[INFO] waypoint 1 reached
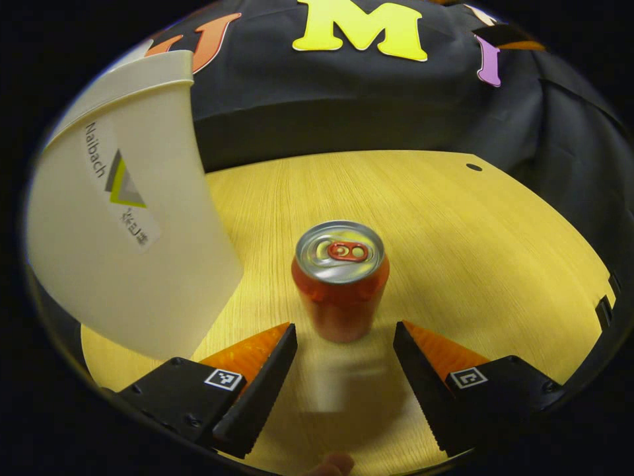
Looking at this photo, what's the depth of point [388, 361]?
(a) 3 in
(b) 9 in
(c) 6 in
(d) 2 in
(c)
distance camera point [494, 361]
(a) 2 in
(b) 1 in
(a)
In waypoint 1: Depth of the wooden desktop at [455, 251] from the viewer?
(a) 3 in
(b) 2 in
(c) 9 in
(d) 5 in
(c)
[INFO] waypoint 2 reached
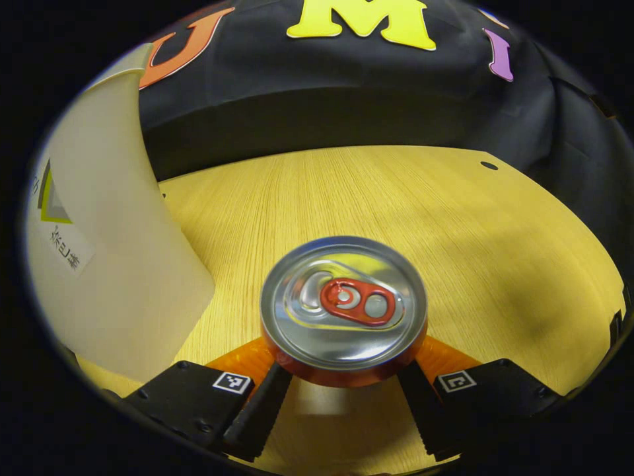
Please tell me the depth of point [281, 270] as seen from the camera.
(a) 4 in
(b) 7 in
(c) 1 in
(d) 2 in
(a)
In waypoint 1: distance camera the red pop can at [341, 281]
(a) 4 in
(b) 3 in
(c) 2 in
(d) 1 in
(a)
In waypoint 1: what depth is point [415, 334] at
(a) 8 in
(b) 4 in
(b)
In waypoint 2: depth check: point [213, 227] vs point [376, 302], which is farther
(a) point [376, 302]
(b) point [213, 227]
(b)
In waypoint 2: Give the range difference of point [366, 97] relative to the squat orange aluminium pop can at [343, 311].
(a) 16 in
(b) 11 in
(b)
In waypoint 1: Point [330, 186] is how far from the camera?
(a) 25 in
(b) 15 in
(b)
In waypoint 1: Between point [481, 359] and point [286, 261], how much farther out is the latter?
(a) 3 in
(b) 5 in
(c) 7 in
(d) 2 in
(c)
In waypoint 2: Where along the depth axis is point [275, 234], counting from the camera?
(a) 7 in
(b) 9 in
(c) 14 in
(b)
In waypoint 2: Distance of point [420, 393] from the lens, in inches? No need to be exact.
2 in
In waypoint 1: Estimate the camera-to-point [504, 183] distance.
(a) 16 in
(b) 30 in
(a)
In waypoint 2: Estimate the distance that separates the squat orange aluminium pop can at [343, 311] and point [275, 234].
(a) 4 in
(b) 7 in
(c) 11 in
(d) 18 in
(b)
